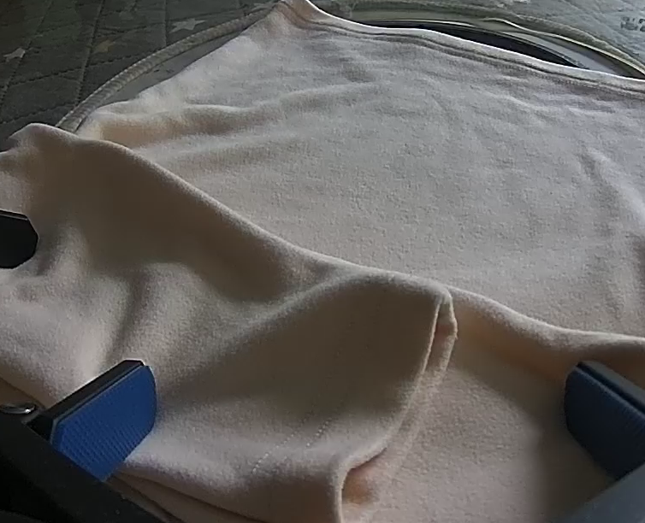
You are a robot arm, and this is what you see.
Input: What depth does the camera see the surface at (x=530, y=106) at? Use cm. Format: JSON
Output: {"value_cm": 29.6}
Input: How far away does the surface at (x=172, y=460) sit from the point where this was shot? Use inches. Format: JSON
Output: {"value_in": 5.4}
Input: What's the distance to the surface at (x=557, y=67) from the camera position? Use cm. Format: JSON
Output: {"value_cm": 32.2}
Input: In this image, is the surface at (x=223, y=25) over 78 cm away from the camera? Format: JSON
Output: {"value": false}
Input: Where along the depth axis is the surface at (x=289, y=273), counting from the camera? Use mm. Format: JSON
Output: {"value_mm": 187}
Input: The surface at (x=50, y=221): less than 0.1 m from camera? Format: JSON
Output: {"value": false}
